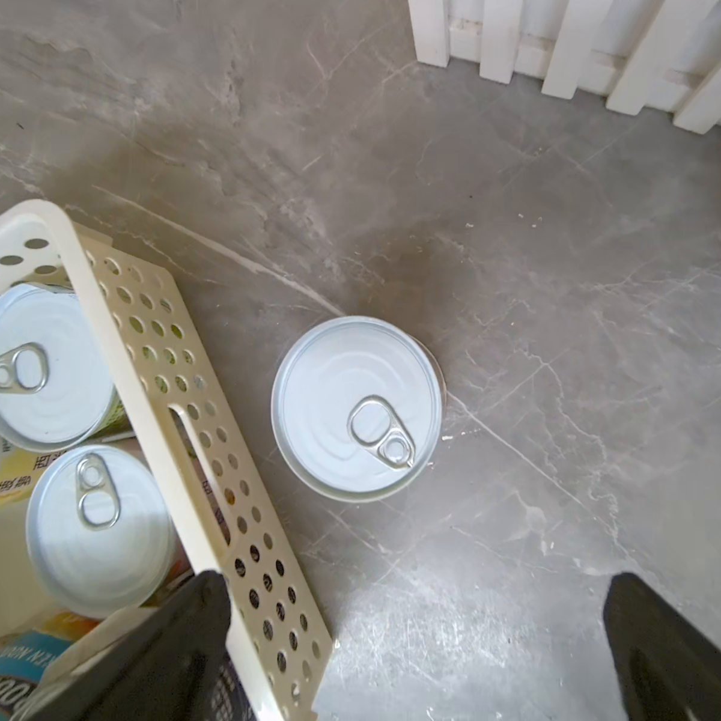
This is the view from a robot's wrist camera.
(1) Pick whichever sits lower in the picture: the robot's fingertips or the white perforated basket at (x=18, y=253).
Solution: In the picture, the robot's fingertips appear lower than the white perforated basket at (x=18, y=253).
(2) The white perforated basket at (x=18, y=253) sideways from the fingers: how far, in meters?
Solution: It's 0.182 m to the left.
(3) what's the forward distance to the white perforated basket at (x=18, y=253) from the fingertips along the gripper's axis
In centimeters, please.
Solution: Approximately 12.5 cm.
